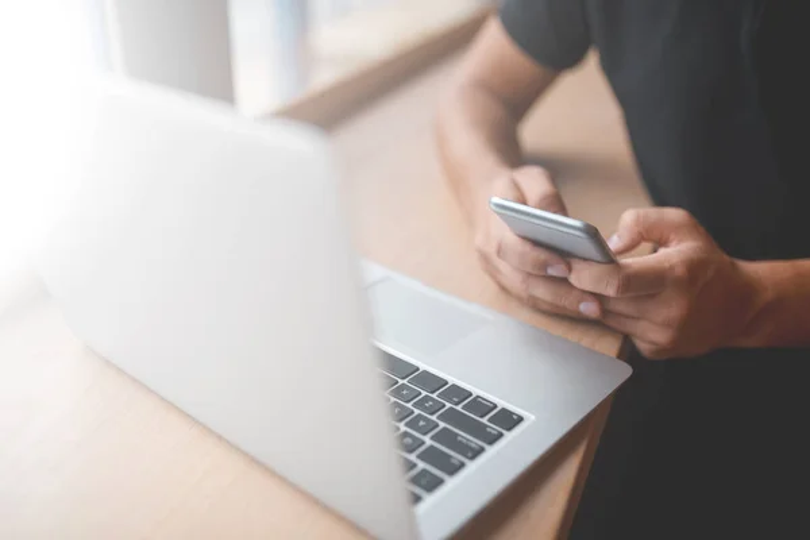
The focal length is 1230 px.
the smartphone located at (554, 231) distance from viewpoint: 38.4 in
